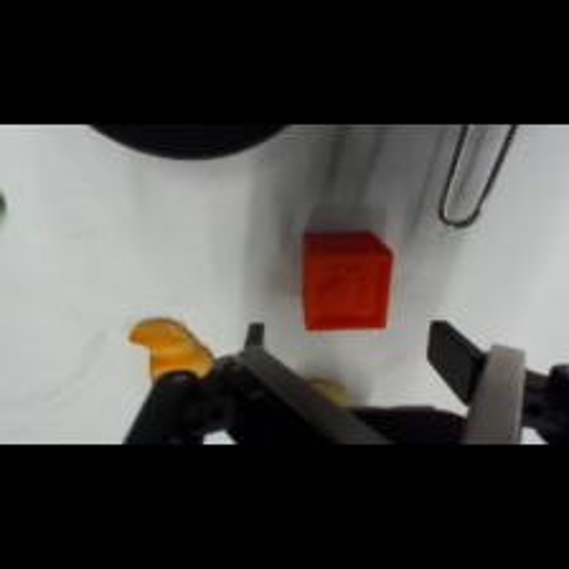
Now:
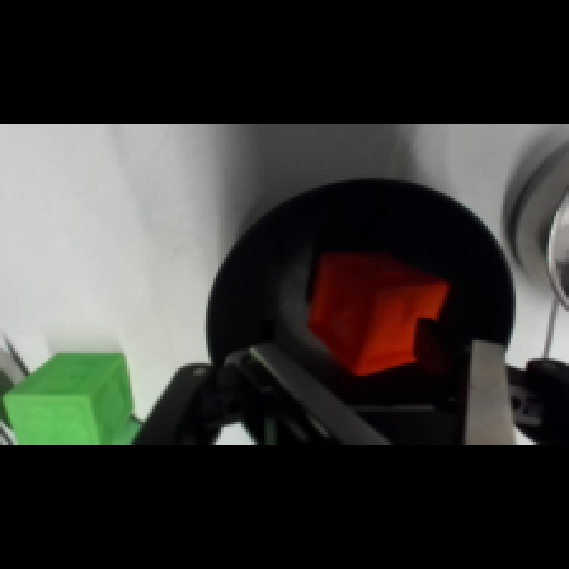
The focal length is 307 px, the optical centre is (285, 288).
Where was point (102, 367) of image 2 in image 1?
out of view
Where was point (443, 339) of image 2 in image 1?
on the gripper
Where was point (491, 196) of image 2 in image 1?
out of view
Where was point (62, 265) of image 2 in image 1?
out of view
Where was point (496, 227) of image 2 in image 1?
out of view
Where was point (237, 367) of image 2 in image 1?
on the gripper
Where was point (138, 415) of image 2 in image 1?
out of view
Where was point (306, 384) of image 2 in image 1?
on the gripper
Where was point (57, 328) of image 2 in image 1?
out of view
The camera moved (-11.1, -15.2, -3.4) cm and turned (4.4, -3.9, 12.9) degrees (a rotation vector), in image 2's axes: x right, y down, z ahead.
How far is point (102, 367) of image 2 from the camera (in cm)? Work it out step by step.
In image 1: out of view, so can't triangulate
Depth ≈ 23.5 cm
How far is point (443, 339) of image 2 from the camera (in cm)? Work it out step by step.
In image 1: it moves with the camera, so can't triangulate
Depth ≈ 12.3 cm
